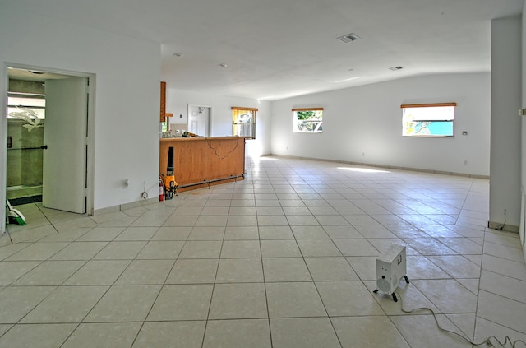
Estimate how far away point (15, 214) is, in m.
3.537
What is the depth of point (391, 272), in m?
2.059
